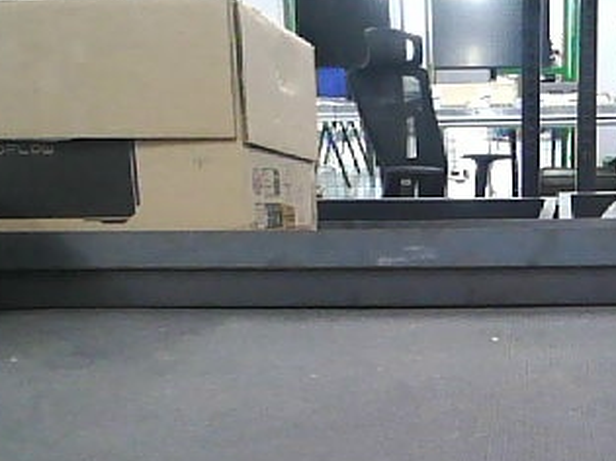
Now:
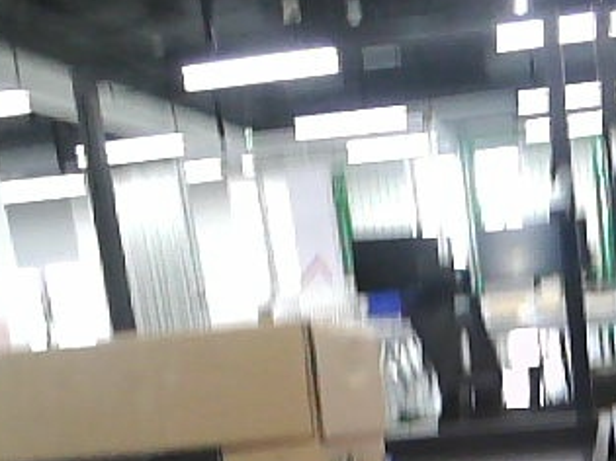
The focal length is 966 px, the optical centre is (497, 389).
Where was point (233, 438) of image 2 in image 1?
[147, 129]
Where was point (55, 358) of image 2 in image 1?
out of view
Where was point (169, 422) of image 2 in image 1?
[75, 107]
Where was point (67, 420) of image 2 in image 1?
out of view
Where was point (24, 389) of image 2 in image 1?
out of view
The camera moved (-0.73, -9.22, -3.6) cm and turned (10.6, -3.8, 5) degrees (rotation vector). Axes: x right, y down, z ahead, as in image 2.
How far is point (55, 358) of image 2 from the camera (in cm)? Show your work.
Match in image 1: out of view, so can't triangulate
Estimated depth: about 100.7 cm
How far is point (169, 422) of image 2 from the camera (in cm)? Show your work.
Match in image 1: (75, 107)
Lens distortion: small
Corrected for the turn = (75, 107) rotated by (-10.6, 3.8, -5) degrees = (147, 330)
Disparity in y = 330 - 422 = -92 px
Pixels from centre = 330 - 389 = -59 px
Depth = (focal length * move down - pixels from centre * move ahead) / disparity = (966 * (-9.22) - (-59) * (-3.6)) / (-92) = (-8906.52 - 212.4) / (-92) = -9118.92 / (-92) = 99.1 cm
